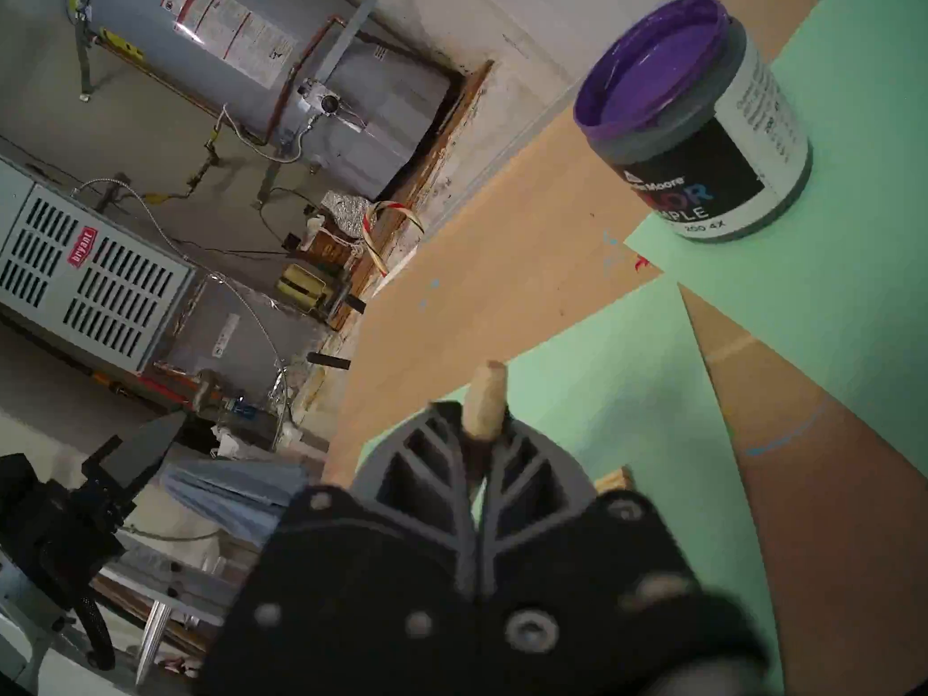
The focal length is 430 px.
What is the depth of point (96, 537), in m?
0.243
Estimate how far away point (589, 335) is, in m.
0.218
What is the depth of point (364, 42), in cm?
144.9
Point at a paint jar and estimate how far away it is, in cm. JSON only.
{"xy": [682, 107], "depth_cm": 13.6}
